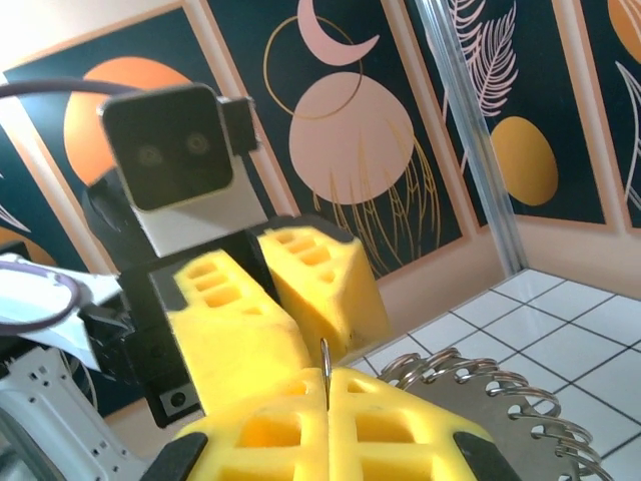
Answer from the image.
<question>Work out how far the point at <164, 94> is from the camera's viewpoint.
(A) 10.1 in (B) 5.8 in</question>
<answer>B</answer>
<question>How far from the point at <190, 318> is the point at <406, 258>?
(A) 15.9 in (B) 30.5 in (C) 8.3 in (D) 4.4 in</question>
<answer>B</answer>
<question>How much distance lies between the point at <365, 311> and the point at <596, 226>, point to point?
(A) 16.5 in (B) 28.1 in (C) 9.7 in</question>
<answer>B</answer>
